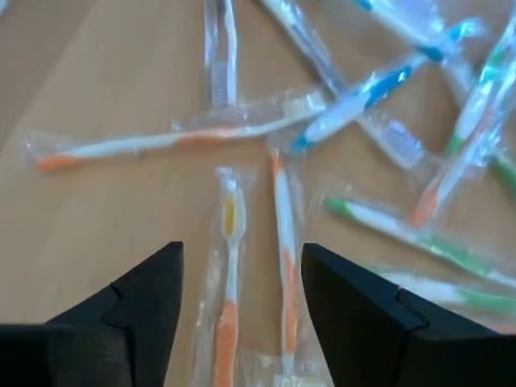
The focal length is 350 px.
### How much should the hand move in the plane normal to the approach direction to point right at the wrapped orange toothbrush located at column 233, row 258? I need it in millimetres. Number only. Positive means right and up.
[4, -49]

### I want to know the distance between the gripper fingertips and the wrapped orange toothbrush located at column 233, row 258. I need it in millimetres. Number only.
99

